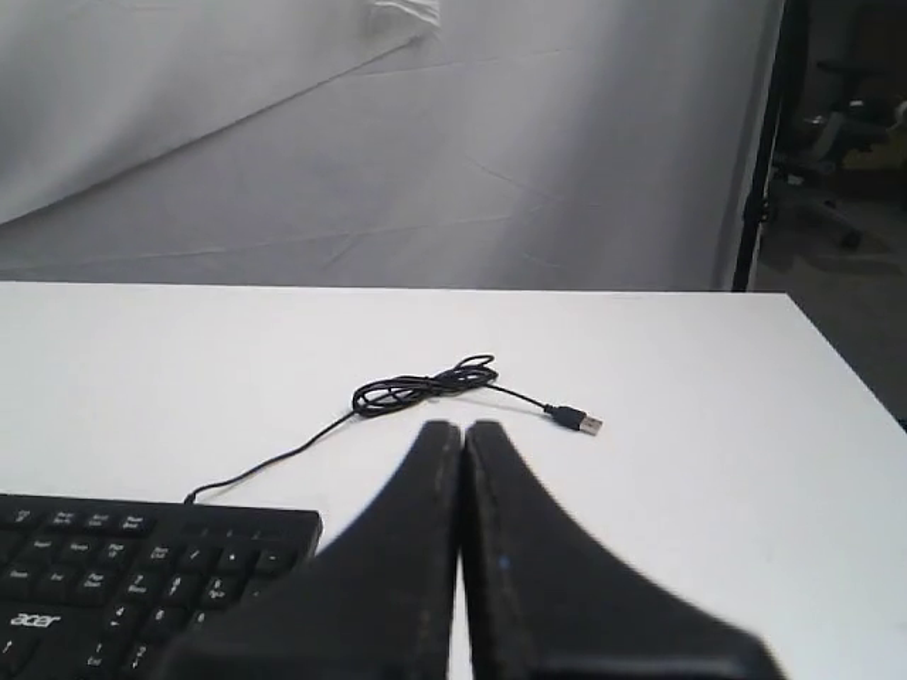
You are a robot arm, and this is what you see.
Operator: Horizontal and vertical move so the jaws point at the keyboard at (105, 580)?
Robot: Left: 0.168m; down: 0.168m
Operator: Along the gripper's forward direction, how far do the fingertips have left to the keyboard at (105, 580)?
Robot: About 0.177m
